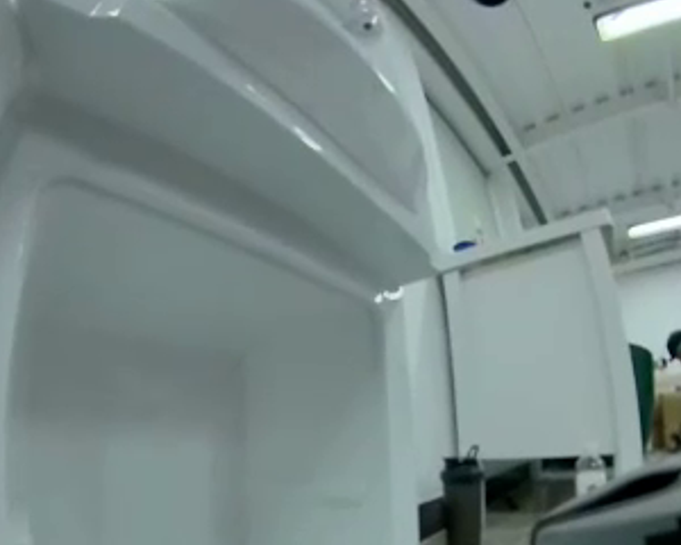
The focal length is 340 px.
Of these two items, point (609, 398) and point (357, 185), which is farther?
point (609, 398)

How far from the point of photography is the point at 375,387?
24.8cm

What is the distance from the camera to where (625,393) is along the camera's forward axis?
636 mm

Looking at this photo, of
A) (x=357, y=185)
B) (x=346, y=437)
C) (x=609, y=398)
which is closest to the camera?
(x=357, y=185)

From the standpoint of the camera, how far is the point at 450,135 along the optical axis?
3.023 meters

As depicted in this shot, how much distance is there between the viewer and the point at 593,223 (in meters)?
0.840

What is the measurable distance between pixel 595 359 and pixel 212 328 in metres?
0.879

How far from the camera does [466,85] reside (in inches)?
116.97

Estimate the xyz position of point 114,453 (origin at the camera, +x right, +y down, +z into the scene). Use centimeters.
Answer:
(-18.0, 12.9, 20.9)

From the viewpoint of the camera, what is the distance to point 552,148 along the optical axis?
11.905ft

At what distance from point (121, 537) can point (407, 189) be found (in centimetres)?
34.0

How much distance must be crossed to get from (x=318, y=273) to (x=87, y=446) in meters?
0.216

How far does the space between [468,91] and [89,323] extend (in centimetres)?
352.4

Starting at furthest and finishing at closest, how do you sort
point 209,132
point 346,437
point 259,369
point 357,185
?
point 259,369 > point 346,437 > point 357,185 > point 209,132

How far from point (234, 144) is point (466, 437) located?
3.108ft

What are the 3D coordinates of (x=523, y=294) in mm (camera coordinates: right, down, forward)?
(512, 38, 918)

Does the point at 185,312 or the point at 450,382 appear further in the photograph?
the point at 450,382

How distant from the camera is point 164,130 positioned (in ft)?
0.482

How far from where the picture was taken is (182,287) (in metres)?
0.215

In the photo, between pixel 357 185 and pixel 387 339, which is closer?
pixel 357 185

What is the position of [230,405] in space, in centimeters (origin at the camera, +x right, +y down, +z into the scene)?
(-11.0, 12.7, 30.9)

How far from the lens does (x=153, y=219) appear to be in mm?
153

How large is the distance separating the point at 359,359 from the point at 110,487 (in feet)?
0.738
